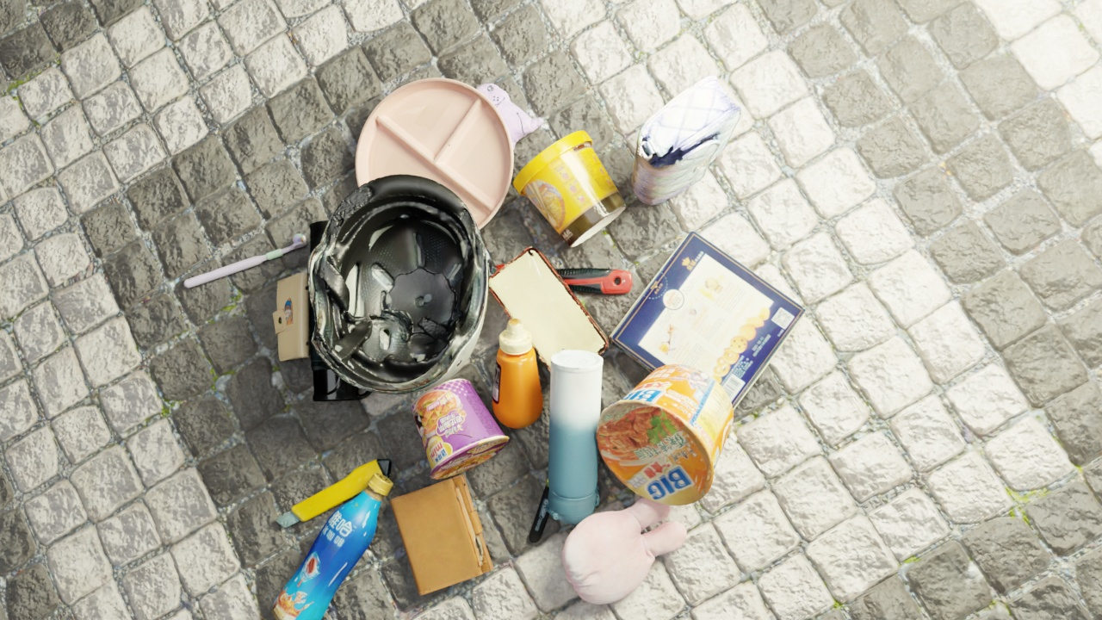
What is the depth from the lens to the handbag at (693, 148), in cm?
98.7
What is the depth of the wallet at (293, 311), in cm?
108.6
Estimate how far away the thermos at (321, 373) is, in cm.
108.5
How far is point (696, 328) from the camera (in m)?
1.004
